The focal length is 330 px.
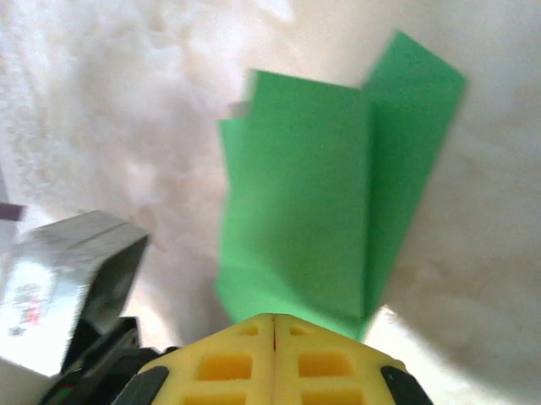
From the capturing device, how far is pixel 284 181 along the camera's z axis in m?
0.104

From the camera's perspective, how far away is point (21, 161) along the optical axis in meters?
0.411

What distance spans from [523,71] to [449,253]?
4.1cm

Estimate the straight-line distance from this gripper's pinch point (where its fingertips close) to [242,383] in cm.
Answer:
3.5

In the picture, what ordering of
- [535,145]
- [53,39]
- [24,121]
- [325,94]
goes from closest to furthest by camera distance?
[535,145] → [325,94] → [53,39] → [24,121]

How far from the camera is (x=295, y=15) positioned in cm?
9.3

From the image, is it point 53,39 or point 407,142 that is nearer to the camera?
point 407,142

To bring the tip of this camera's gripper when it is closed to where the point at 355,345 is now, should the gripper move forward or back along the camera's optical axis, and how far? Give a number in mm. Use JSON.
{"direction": "back", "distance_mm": 21}

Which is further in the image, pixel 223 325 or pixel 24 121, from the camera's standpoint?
pixel 24 121

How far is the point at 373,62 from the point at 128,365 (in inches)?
5.57

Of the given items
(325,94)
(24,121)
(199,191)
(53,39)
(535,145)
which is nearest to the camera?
(535,145)

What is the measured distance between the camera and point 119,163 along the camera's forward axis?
0.659ft

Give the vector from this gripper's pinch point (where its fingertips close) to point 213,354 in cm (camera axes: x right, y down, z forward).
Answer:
(-1.3, -0.4, -2.3)

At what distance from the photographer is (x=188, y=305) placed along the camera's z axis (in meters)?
0.180

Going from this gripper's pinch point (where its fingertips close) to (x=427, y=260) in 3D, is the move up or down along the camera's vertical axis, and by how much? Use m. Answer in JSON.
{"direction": "up", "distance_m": 0.022}

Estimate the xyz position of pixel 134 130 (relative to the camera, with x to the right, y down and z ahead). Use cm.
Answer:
(-7.3, -4.1, 17.7)

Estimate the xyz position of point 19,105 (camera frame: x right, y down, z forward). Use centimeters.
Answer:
(-26.5, -10.7, 34.8)

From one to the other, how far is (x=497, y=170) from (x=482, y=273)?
24 mm

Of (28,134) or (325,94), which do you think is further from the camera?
(28,134)

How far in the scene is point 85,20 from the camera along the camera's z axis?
189 millimetres

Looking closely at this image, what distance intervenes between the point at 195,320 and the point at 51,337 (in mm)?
86

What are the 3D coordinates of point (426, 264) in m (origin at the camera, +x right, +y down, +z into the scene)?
(0.039, 0.015, 0.083)

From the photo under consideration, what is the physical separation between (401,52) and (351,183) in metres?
0.033

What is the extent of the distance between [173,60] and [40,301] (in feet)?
0.335

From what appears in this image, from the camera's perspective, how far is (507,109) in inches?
2.55

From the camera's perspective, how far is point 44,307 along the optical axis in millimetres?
98

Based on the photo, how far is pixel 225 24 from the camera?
11.3 cm
